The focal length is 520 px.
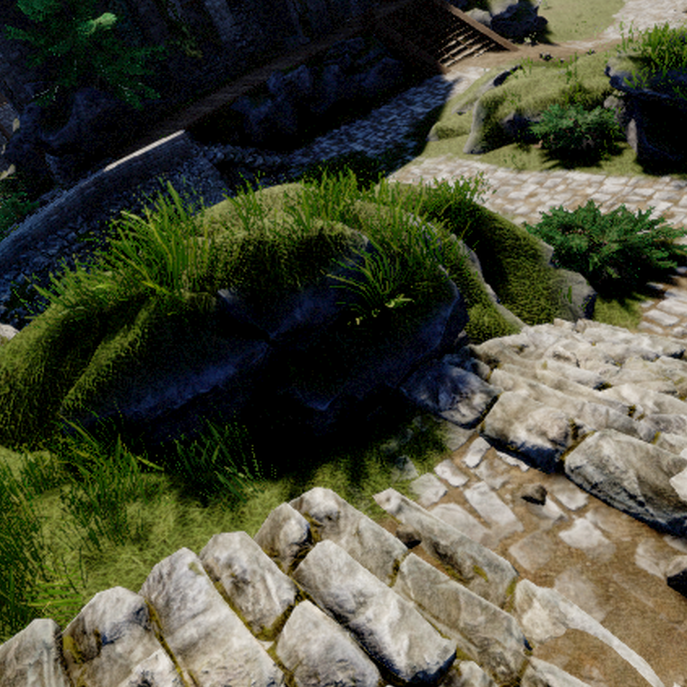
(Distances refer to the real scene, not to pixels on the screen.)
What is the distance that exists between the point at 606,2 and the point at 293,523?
3183 centimetres

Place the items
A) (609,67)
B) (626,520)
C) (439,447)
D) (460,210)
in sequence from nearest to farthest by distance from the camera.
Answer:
(626,520)
(439,447)
(460,210)
(609,67)

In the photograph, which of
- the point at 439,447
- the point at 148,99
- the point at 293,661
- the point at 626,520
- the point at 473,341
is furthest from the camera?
the point at 148,99

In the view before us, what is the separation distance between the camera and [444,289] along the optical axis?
197 inches

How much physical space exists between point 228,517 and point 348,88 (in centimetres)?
1911

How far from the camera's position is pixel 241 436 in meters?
4.68

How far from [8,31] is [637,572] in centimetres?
2340

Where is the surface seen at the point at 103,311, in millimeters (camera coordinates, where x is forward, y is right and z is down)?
(5554, -2552, -367)

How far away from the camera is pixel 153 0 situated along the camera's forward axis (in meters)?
21.1

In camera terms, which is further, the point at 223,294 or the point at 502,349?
the point at 502,349

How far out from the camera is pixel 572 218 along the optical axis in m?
7.78

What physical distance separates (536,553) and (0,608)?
10.2ft

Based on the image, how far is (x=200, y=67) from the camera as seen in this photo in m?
23.1

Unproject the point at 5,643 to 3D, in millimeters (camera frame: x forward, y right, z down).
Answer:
(2762, -1689, 1489)

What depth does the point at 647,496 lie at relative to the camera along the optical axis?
341cm

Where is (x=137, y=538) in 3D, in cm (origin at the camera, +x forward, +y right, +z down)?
(364, -139, 129)

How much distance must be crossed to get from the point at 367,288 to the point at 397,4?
23330 mm

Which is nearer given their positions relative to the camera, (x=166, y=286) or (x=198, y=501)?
(x=198, y=501)

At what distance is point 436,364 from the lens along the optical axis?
4883mm

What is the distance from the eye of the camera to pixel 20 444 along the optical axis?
502 cm

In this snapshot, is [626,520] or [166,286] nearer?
[626,520]

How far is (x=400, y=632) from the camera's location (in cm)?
278

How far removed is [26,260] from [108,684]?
1351cm
